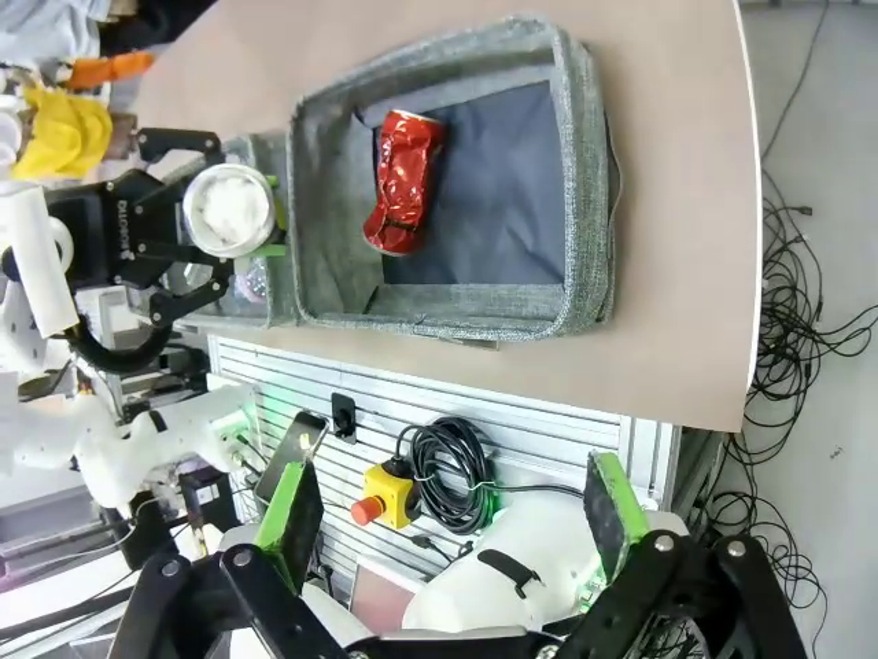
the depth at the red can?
0.418 meters
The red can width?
0.049 meters
